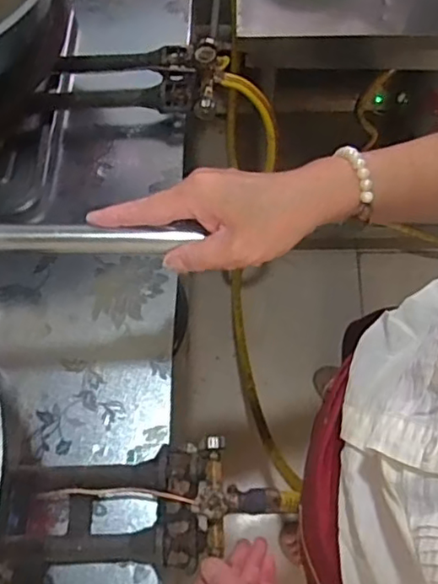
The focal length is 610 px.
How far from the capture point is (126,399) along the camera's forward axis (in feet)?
2.06

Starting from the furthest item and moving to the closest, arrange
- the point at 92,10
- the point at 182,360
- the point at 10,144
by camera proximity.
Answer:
1. the point at 182,360
2. the point at 92,10
3. the point at 10,144

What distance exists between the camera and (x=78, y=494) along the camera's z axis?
56.8 centimetres

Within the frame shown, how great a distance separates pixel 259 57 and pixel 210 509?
608mm

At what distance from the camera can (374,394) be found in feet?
1.31

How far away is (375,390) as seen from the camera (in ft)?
1.31

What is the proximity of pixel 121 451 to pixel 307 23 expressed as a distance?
604 millimetres

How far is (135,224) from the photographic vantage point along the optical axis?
0.40 metres

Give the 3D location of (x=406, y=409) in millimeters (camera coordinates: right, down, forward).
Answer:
(102, 63, 331)

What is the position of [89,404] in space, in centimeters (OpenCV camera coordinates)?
(-12.8, 10.9, 63.1)

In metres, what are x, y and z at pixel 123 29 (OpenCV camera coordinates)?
(-0.142, -0.396, 0.887)

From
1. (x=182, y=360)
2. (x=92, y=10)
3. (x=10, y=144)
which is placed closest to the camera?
(x=10, y=144)

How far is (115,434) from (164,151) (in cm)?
34.1

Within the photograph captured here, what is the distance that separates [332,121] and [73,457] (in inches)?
47.17

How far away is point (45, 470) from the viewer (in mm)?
582

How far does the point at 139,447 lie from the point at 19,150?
0.40 meters

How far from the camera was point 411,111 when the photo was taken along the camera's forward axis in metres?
1.40

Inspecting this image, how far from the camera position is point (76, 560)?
22.23 inches

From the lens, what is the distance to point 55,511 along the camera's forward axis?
0.59 m

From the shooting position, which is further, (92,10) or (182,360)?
(182,360)

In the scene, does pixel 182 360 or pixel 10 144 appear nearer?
pixel 10 144

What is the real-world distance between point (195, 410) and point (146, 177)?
0.76m
